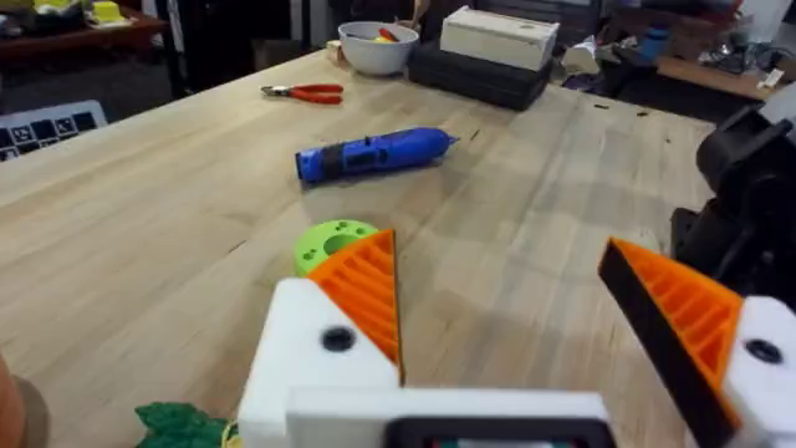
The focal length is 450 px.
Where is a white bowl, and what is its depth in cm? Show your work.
Position in the image: (376, 46)
Opposite edges: (342, 48), (412, 48)
Apparent span = 412 - 342 = 70 px
True span ≈ 12.8 cm
Depth = focal length · true span / apparent span = 450 · 12.8 / 70 = 82.3 cm
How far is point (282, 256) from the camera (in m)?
0.426
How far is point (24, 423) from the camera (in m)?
0.259
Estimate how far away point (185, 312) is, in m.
0.361
